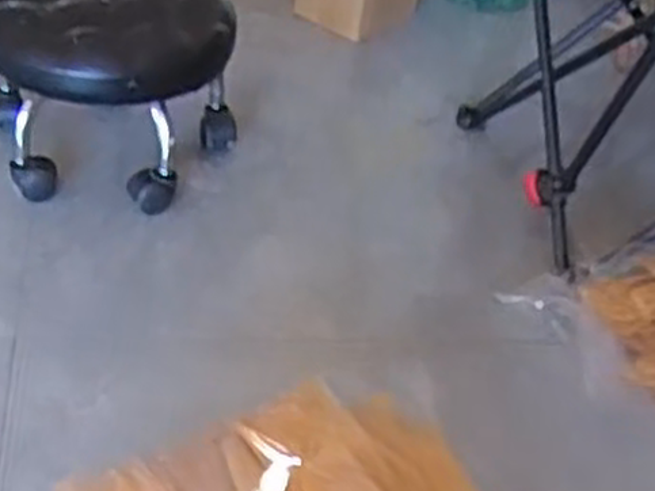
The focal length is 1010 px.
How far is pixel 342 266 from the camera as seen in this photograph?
1.229 meters

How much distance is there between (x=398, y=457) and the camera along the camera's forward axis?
0.676m

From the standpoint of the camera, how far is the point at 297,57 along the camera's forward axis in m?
1.669

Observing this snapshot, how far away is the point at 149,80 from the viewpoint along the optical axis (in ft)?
3.823

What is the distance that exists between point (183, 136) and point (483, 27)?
2.174 feet

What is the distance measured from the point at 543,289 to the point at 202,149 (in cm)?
47.4

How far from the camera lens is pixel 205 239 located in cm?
125.5

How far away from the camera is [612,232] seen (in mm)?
1437

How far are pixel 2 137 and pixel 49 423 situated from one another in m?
0.511

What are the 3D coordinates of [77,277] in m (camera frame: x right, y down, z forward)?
(-0.292, 0.037, 1.159)

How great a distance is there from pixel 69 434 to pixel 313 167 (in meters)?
0.553

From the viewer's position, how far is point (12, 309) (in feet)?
3.591

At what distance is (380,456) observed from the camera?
2.199ft

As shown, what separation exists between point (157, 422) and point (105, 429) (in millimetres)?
55

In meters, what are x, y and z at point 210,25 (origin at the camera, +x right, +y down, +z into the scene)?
(-0.145, -0.266, 1.246)

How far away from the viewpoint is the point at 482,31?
181.2 cm

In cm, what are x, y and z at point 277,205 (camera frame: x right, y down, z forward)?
(-6.8, -5.0, 130.7)
